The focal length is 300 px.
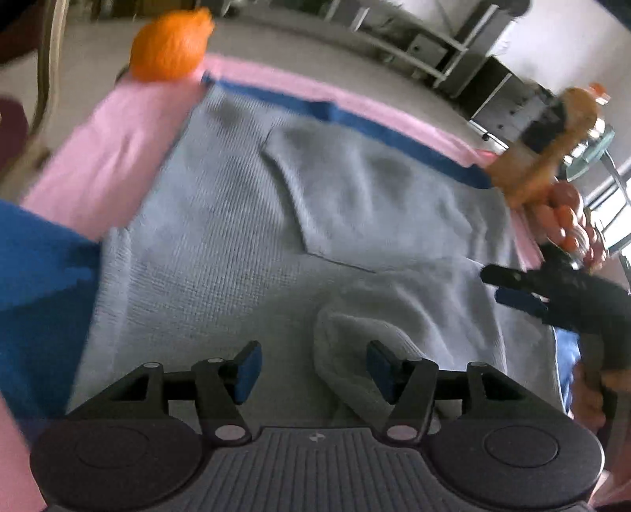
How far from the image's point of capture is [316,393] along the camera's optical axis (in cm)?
17.7

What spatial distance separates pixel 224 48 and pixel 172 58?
1358 mm

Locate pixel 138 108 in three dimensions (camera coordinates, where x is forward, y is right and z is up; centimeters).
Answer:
(23.7, -19.7, 18.5)

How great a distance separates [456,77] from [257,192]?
2395mm

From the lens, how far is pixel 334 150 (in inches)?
11.39

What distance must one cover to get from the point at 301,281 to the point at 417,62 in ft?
7.391

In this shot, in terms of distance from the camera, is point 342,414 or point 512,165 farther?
point 512,165

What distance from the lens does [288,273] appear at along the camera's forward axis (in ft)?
0.691

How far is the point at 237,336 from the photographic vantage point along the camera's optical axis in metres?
0.175

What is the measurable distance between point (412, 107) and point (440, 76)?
0.609 metres

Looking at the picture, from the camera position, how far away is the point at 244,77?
1.062 ft

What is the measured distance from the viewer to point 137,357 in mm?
140

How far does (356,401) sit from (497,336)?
0.146 m

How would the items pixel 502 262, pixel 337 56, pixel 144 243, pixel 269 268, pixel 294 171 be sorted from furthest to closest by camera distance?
pixel 337 56 → pixel 502 262 → pixel 294 171 → pixel 269 268 → pixel 144 243

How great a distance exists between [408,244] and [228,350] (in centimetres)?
19.3

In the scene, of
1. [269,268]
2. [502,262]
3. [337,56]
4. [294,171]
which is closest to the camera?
[269,268]

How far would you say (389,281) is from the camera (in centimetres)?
20.3

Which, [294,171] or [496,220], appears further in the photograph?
[496,220]

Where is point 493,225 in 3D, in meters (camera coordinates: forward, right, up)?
(0.354, 0.242, 0.073)

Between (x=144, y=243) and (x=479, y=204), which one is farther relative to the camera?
(x=479, y=204)

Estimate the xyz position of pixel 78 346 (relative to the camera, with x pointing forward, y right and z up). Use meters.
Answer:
(0.120, -0.134, -0.038)

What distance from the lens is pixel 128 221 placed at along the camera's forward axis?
18.4 centimetres

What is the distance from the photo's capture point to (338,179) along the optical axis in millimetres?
274
